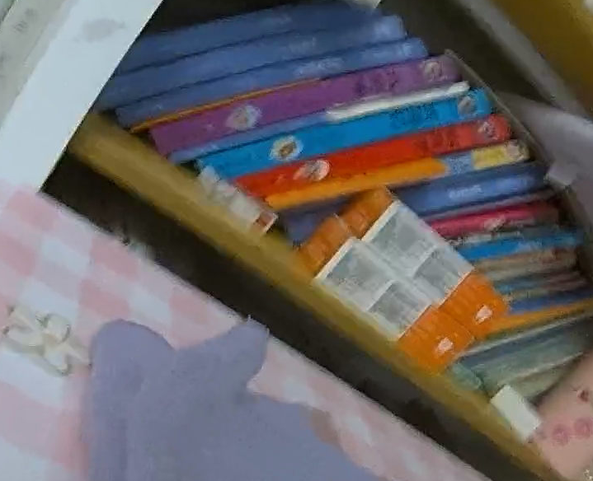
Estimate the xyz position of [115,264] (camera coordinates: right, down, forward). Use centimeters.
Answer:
(-9.7, 1.2, 32.1)

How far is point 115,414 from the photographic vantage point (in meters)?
0.193

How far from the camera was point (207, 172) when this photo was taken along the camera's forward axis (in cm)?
42.2

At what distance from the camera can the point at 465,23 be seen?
1.695ft

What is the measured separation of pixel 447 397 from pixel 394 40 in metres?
0.281

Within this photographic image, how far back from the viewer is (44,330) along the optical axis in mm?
224

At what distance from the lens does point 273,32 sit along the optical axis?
0.422 metres

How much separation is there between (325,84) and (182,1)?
11.7cm

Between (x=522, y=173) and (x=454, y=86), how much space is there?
0.101 meters

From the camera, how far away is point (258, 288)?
45.2cm

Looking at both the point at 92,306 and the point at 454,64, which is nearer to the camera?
the point at 92,306

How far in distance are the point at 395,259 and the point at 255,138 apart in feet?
0.427

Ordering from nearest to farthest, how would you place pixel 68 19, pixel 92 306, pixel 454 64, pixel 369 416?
pixel 92 306 < pixel 68 19 < pixel 369 416 < pixel 454 64

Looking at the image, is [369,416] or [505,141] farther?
[505,141]

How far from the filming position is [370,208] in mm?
437

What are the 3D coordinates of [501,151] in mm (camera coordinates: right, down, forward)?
(172, -78, 494)

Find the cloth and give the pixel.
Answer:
(168, 427)

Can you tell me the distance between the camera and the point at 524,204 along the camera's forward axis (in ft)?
1.676
